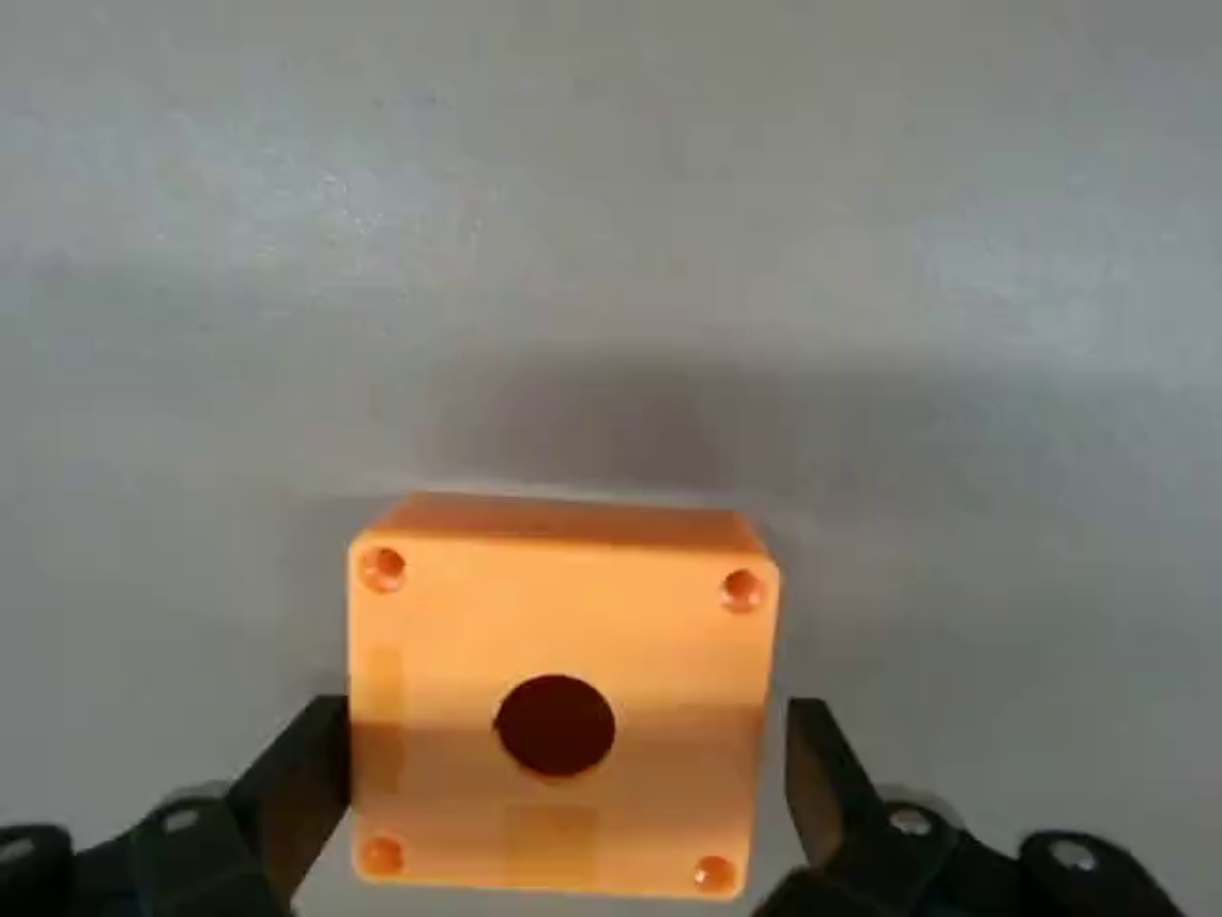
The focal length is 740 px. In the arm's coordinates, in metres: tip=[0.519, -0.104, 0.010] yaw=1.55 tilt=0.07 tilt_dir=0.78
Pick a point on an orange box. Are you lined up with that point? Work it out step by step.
Orange box: pixel (556, 805)
Going straight down, the gripper lands at: (575, 709)
Gap right in the picture ≈ -0.004 m
Gap up in the picture ≈ -0.009 m
Picture right, in the arm's axes = (cos(yaw), sin(yaw)) = (cos(1.55), sin(1.55)) = (0.021, 1.000)
Picture up, in the arm's axes = (-sin(yaw), cos(yaw)) = (-1.000, 0.021)
Move = gap right × picture right + gap up × picture up = -0.004 × (0.021, 1.000) + (-0.009) × (-1.000, 0.021) = (0.009, -0.004) m
Target = tip + move = (0.519, -0.104) + (0.009, -0.004) = (0.528, -0.108) m
Distance to move = √(0.009² + (-0.004)²) = 0.010 m
Lined up (within 0.02 m)? 0.010 < 0.02, so yes
